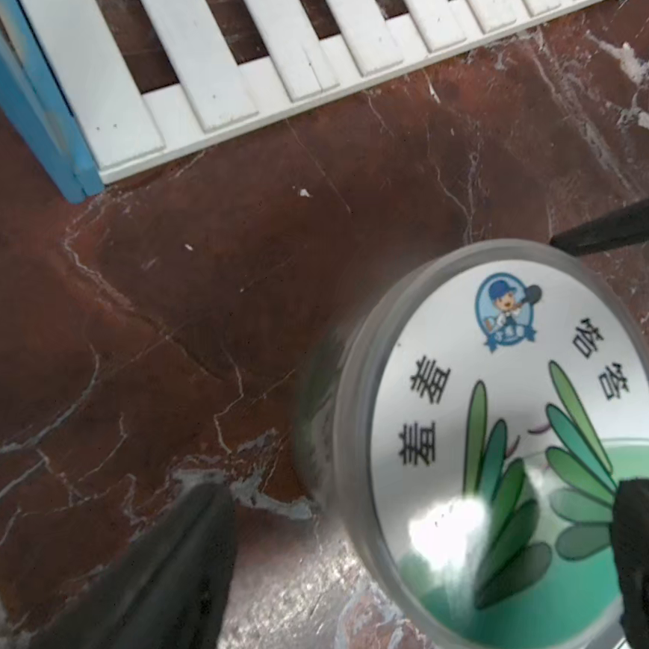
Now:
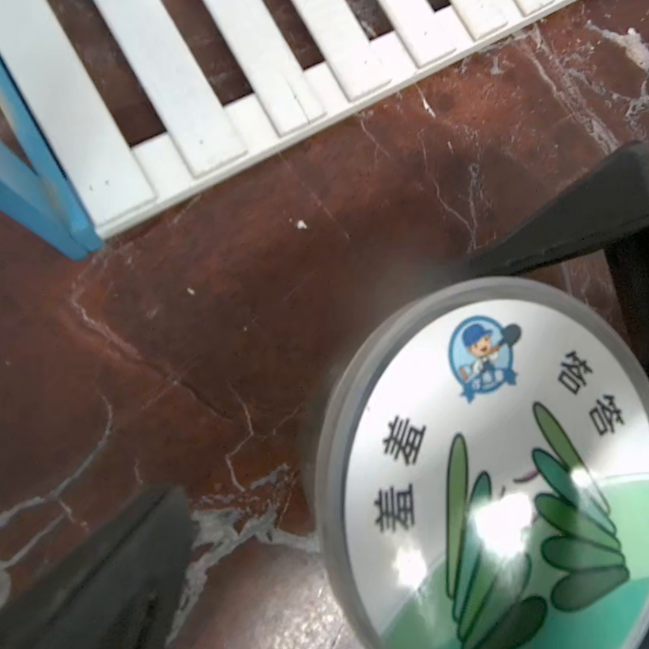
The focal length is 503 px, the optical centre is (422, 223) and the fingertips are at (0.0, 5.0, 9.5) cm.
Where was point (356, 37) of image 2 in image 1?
[372, 14]
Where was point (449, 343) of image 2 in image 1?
[476, 295]
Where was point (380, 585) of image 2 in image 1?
[399, 518]
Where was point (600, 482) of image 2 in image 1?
[605, 442]
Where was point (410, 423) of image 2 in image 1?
[436, 365]
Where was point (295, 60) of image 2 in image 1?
[311, 29]
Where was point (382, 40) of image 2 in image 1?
[397, 21]
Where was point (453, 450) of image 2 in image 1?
[474, 395]
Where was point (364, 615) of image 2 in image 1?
[382, 546]
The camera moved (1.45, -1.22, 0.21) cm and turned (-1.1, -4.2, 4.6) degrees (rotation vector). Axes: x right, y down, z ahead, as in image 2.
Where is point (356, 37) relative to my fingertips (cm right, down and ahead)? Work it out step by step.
In image 1: (372, 14)
Lens distortion: small
With the camera's turn undone = (372, 14) rotated by (1.1, 4.2, -4.6) degrees = (392, 7)
Shift in x = 392 - 356 = 36 px
Pixels from centre = 392 - 422 = -30 px
Depth = (focal length * move right - pixels from centre * move ahead) / shift = (503 * 1.45 - (-30) * 0.21) / 36 = (729.35 - (-6.3)) / 36 = 735.65 / 36 = 20.4 cm
Right of the camera: about -2.7 cm
Down from the camera: about -7.0 cm
Offset = (right, down, depth) - fingertips = (-2.7, -7.0, 20.4) - (0.0, 5.0, 9.5) = (-2.7, -12.0, 10.9) cm
Between the fingers? no
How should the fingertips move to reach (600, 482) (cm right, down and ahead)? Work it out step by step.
In image 1: (605, 442)
Lens distortion: small
With the camera's turn undone = (605, 442) rotated by (1.1, 4.2, -4.6) degrees = (664, 420)
Shift in x = 664 - 600 = 64 px
Pixels from centre = 664 - 422 = 242 px
Depth = (focal length * move right - pixels from centre * move ahead) / shift = (503 * 1.45 - 242 * 0.21) / 64 = (729.35 - 50.82) / 64 = 678.53 / 64 = 10.6 cm
Right of the camera: about 3.8 cm
Down from the camera: about 5.1 cm
Offset = (right, down, depth) - fingertips = (3.8, 5.1, 10.6) - (0.0, 5.0, 9.5) = (3.8, 0.1, 1.1) cm
Between the fingers? maybe
